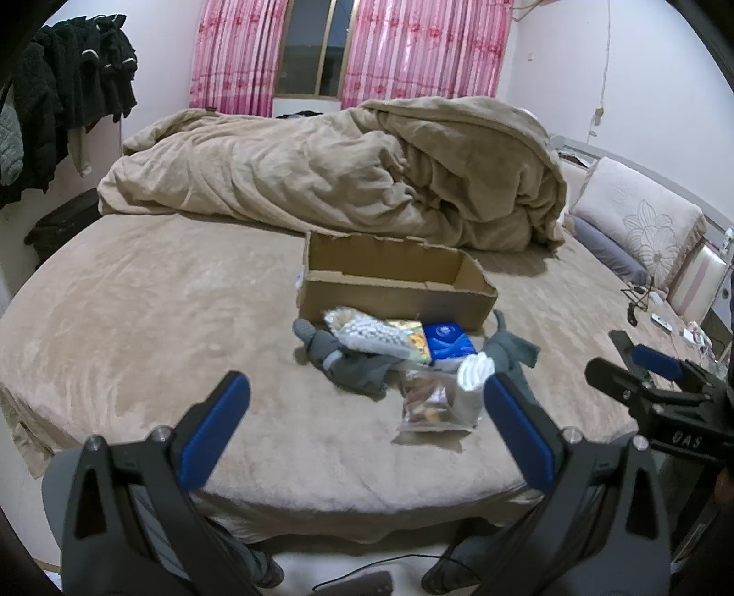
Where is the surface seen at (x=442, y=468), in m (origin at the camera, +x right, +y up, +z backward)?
(0.075, -0.166, -0.230)

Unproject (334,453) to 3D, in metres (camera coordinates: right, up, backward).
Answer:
(-0.027, -0.140, -0.224)

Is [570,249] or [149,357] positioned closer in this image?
[149,357]

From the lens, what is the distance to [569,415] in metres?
0.277

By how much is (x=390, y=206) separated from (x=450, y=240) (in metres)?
0.156

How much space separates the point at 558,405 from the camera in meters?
0.290

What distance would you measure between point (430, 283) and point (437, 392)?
0.232m

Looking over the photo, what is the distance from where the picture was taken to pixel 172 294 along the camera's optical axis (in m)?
0.327

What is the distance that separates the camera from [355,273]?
431 mm

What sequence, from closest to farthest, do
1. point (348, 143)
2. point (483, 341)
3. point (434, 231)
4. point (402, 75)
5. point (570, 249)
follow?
1. point (483, 341)
2. point (348, 143)
3. point (434, 231)
4. point (570, 249)
5. point (402, 75)

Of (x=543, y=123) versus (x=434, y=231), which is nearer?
(x=434, y=231)

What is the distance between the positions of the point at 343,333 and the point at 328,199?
337 millimetres

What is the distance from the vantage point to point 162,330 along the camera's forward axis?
276 mm

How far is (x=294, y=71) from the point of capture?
208.7cm

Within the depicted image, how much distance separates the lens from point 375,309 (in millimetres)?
331

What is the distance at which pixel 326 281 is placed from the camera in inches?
11.67

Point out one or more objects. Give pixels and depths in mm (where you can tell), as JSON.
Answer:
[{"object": "clear snack bag", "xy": [429, 404]}, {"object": "dark grey sock", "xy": [349, 362], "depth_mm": 273}, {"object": "blue tissue pack", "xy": [447, 339], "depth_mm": 326}]

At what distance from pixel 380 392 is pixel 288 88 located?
3.019 meters
